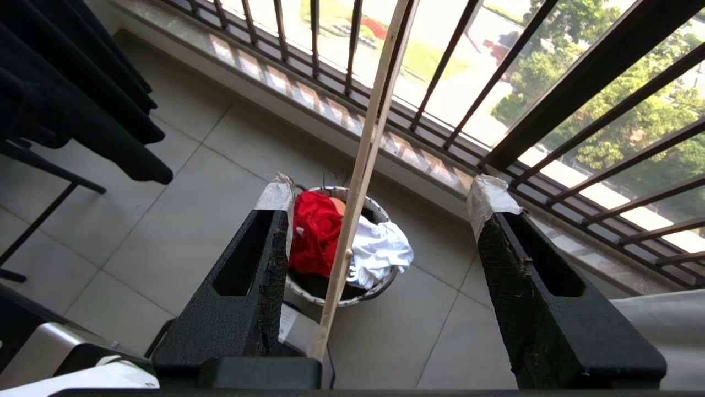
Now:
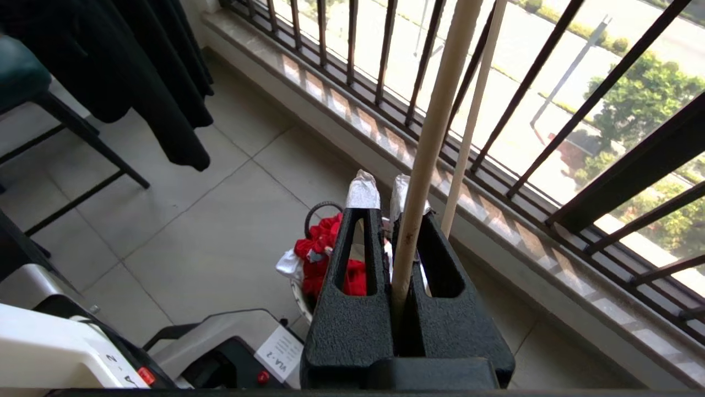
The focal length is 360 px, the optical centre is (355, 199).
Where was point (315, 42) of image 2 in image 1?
[241, 16]
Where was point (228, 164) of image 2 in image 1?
[180, 154]
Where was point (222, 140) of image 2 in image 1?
[168, 130]
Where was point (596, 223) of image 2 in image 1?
[519, 158]
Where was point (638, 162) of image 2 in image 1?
[542, 113]
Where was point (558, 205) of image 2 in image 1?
[489, 148]
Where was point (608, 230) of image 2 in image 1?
[530, 164]
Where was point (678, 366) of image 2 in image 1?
[584, 260]
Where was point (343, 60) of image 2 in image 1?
[274, 34]
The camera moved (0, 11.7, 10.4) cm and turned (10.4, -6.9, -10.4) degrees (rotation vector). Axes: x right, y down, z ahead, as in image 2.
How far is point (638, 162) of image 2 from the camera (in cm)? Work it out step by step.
Same point in image 1: (542, 113)
Lens distortion: small
Corrected for the turn = (542, 113) rotated by (-10.4, 6.9, 10.4) degrees = (604, 217)
Disparity in y = 217 − 162 = 55 px
Pixels from centre = 217 − 199 = 18 px
Depth = (focal length × move down − pixels from centre × move ahead) ÷ disparity = (360 × 11.7 − 18 × 10.4) ÷ 55 = (4212 − 187.2) ÷ 55 = 4024.8 ÷ 55 = 73.2 cm
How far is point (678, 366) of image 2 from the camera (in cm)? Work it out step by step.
Same point in image 1: (584, 260)
Lens distortion: small
Corrected for the turn = (584, 260) rotated by (-10.4, 6.9, 10.4) degrees = (644, 391)
Disparity in x = 644 − 678 = -34 px
Pixels from centre = 644 − 355 = 289 px
Depth = (focal length × move right − pixels from centre × move ahead) ÷ disparity = (360 × 0 − 289 × 10.4) ÷ (-34) = (0 − 3005.6) ÷ (-34) = -3005.6 ÷ (-34) = 88.4 cm
